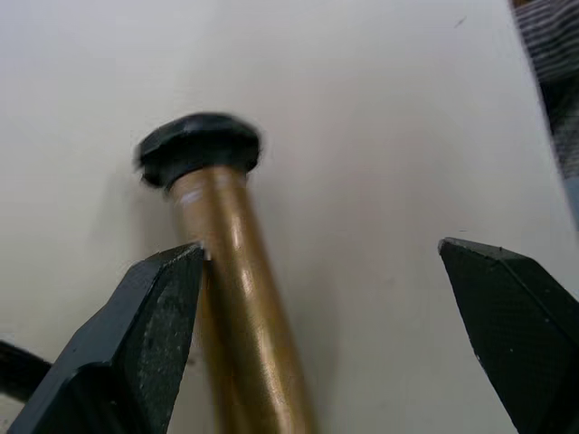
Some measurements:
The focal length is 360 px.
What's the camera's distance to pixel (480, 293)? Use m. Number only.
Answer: 0.084
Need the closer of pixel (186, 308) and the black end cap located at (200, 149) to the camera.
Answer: pixel (186, 308)
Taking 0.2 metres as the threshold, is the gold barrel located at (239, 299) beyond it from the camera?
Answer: No.
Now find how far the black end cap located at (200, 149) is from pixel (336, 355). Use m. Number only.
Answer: 0.086
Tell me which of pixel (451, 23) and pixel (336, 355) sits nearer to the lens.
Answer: pixel (336, 355)
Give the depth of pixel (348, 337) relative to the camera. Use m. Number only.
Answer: 0.128
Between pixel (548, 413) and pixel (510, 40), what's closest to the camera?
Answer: pixel (548, 413)
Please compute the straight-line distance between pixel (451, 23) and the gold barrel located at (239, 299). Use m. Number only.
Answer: 0.236
